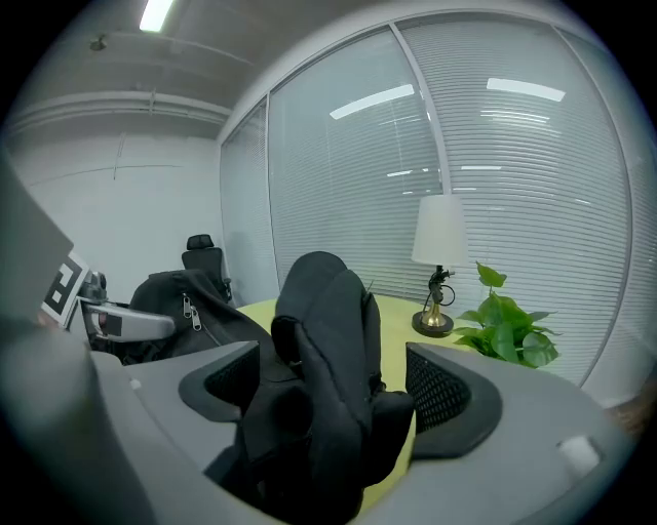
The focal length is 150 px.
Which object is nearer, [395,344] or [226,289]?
[395,344]

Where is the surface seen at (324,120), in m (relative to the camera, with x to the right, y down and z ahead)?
(-0.023, -0.848, 0.718)

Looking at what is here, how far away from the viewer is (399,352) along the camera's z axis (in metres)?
0.34

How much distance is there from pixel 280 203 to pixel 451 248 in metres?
1.04

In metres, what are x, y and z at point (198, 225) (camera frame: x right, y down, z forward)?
(-1.691, -0.512, 1.635)

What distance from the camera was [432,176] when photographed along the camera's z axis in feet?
1.68

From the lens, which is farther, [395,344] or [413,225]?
[413,225]

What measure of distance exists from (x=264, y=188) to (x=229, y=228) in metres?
0.84

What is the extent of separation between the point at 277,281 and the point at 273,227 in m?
0.43

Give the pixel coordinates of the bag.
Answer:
(329, 349)

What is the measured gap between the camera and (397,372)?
0.28 meters

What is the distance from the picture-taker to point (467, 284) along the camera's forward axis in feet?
1.69

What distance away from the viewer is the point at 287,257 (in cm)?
109.0

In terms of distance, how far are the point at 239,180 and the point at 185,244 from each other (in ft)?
3.65

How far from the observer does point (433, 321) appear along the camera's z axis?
0.39m

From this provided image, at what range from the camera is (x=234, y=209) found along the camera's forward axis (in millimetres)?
1476

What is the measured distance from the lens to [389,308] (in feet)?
1.90

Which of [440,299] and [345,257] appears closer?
[440,299]
